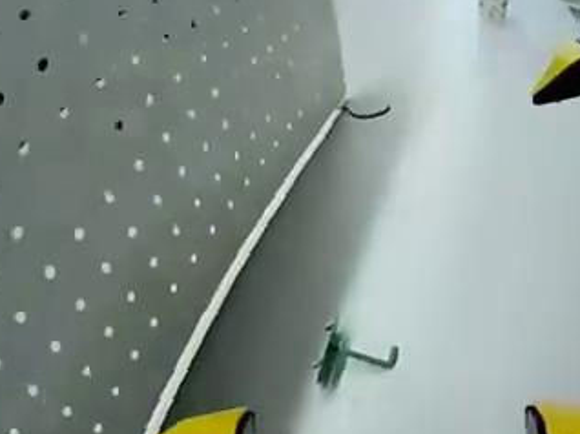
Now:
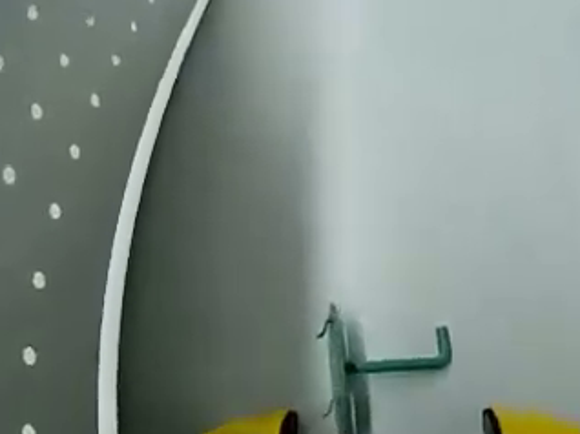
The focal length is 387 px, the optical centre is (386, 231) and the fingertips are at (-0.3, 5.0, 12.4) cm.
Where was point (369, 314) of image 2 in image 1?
[364, 327]
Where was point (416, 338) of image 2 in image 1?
[380, 347]
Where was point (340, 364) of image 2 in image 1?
[331, 340]
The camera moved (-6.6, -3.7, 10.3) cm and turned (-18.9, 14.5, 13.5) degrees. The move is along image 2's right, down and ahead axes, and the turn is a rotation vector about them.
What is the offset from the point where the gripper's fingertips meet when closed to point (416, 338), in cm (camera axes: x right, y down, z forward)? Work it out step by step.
In image 1: (380, 347)
Lens distortion: small
Corrected for the turn = (380, 347) rotated by (18.9, -14.5, -13.5) degrees = (294, 228)
Parallax in x = 294 − 416 = -122 px
Pixels from centre = 294 − 386 = -92 px
Depth = (focal length × move right − pixels from centre × move ahead) / parallax = (387 × (-6.6) − (-92) × 10.3) / (-122) = (-2554.2 − (-947.6)) / (-122) = -1606.6 / (-122) = 13.2 cm
Right of the camera = (x − centre x) × depth / focal length = (416 − 386) × 13.2 / 387 = 1.0 cm
Down from the camera = (y − centre y) × depth / focal length = (338 − 231) × 13.2 / 387 = 3.6 cm
Offset = (right, down, depth) − fingertips = (1.0, 3.6, 13.2) − (-0.3, 5.0, 12.4) = (1.3, -1.4, 0.8) cm
Is that point where the fingertips would close? maybe
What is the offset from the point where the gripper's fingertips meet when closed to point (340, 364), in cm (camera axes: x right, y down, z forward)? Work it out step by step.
In image 1: (331, 340)
Lens distortion: small
Corrected for the turn = (331, 340) rotated by (18.9, -14.5, -13.5) degrees = (243, 234)
Parallax in y = 234 − 364 = -130 px
Pixels from centre = 234 − 231 = 3 px
Depth = (focal length × move down − pixels from centre × move ahead) / parallax = (387 × (-3.7) − 3 × 10.3) / (-130) = (-1431.9 − 30.9) / (-130) = -1462.8 / (-130) = 11.3 cm
Right of the camera ≈ -1.4 cm
Down from the camera ≈ 4.0 cm
Offset = (right, down, depth) − fingertips = (-1.4, 4.0, 11.3) − (-0.3, 5.0, 12.4) = (-1.1, -1.0, -1.1) cm
Is that point where the fingertips would close? maybe
